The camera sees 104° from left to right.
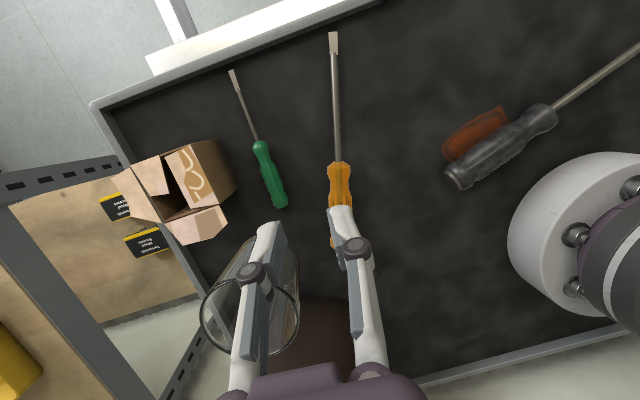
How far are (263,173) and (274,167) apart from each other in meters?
0.012

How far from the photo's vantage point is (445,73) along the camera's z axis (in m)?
0.234

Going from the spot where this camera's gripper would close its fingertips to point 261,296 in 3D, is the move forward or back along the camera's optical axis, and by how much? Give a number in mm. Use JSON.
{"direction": "back", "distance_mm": 32}

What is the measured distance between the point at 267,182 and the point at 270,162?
20 mm

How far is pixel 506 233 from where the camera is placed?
0.935 ft

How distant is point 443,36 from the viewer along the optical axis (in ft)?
0.738

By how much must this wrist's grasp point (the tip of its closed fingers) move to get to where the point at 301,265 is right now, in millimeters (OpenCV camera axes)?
(-15, 55, 164)

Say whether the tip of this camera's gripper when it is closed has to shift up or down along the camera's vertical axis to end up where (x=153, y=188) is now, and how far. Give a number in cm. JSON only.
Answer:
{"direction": "up", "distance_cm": 3.0}

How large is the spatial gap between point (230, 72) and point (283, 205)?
130 mm

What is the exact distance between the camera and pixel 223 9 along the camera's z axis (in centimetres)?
102.2

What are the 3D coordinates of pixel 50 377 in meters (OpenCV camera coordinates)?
(-0.377, 0.248, 0.350)

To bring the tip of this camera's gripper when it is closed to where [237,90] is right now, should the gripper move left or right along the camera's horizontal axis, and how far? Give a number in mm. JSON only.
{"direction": "left", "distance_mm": 68}

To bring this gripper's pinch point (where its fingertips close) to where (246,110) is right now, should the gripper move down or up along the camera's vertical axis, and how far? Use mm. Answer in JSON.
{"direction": "up", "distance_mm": 104}

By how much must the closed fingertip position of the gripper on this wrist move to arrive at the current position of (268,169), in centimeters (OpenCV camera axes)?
(-4.3, -5.1, 11.5)

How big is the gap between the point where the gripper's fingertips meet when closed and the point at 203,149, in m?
0.137

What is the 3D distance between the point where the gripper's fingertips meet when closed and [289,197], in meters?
0.143

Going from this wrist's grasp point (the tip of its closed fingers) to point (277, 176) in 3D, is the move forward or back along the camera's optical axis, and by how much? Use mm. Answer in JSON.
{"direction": "forward", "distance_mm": 120}

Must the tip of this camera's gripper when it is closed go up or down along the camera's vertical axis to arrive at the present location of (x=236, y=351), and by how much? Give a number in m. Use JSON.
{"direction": "down", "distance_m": 0.023}

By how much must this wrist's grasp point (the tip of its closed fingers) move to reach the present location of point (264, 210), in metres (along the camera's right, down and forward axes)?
(-0.053, -0.010, 0.143)

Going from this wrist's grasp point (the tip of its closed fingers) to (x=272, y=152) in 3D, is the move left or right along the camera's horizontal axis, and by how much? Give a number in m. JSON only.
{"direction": "left", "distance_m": 0.041}
